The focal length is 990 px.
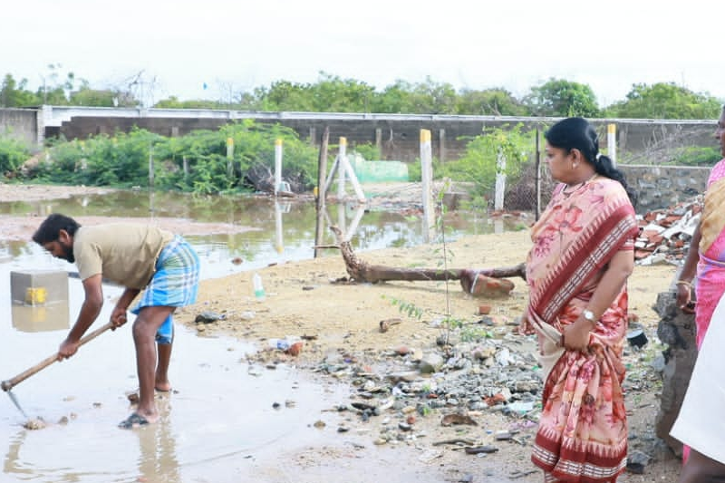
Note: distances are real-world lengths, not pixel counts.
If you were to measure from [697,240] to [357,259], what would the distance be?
7022 mm

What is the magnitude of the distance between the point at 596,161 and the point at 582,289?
535 millimetres

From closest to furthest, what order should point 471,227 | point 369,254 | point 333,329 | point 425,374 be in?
point 425,374, point 333,329, point 369,254, point 471,227

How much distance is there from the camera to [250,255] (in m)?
15.2

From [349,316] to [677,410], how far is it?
4588 mm

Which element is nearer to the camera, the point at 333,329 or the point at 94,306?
the point at 94,306

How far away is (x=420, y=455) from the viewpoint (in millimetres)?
5508

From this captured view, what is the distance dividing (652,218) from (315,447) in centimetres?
985

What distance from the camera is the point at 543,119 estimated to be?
2941cm

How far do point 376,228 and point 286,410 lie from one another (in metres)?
13.3

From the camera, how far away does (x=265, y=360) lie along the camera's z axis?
26.0 ft

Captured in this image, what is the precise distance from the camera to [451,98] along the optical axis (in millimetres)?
42090

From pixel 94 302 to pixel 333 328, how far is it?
320cm

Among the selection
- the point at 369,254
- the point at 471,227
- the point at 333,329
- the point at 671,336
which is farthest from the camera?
the point at 471,227

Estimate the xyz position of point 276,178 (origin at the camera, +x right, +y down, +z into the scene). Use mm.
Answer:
(-2264, -1655, 26457)

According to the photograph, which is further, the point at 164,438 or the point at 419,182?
the point at 419,182

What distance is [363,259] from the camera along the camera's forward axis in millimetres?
12569

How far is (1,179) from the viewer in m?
32.8

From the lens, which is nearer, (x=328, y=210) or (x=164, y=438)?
(x=164, y=438)

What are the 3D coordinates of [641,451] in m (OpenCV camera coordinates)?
(1.46, 1.10, 5.13)

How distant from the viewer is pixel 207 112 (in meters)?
39.9

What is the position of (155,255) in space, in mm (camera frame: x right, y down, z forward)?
(-1335, 95, 6461)

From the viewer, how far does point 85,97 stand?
50093mm
